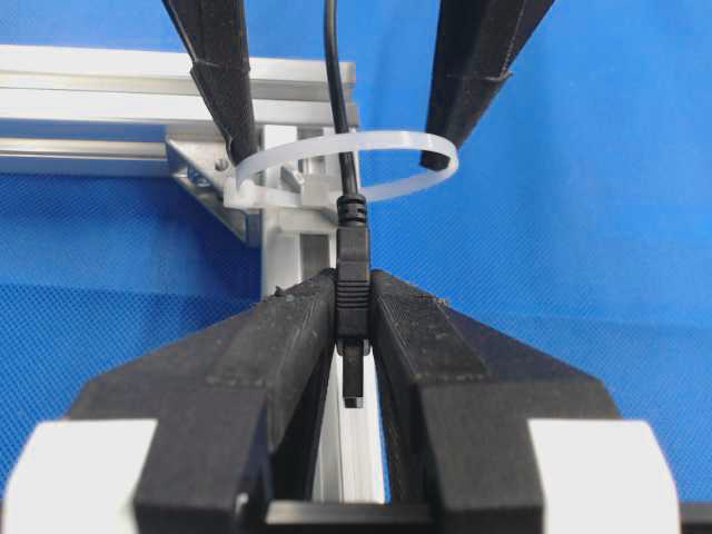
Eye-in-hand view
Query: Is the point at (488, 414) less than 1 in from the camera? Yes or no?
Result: No.
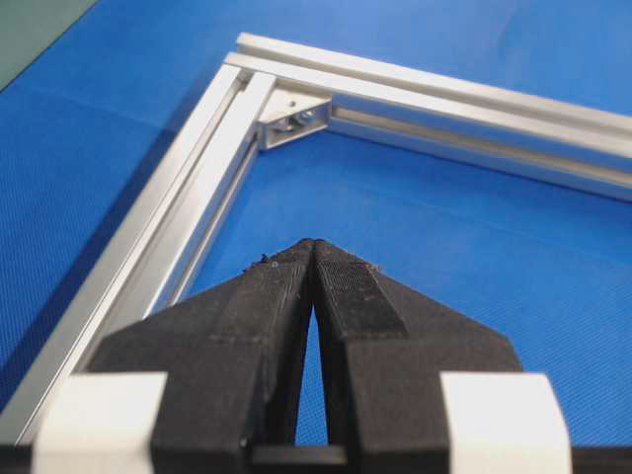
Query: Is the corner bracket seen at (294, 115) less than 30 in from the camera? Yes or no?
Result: Yes.
